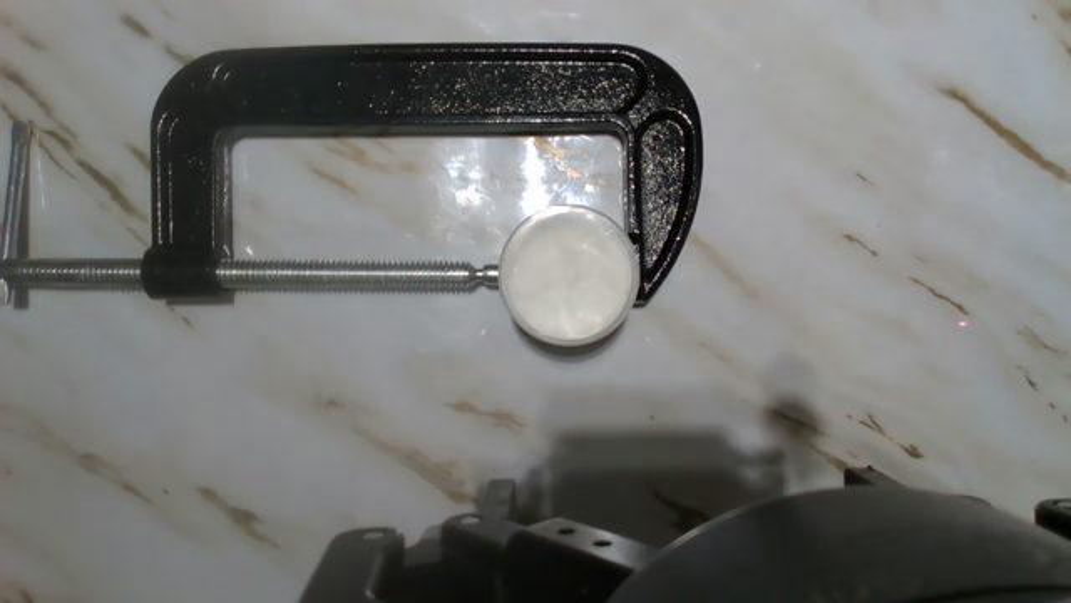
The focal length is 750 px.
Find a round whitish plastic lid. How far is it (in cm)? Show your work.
Pixel: (571, 262)
Edges: (568, 206), (568, 345)
Size in pixels = 345 - 206 = 139 px
Real size ~ 6.4 cm
Distance = focal length * real size / size in pixels = 750 * 6.4 / 139 = 34.5 cm
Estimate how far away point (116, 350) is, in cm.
42.5
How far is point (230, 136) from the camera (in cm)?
41.8
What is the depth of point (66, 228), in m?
0.423
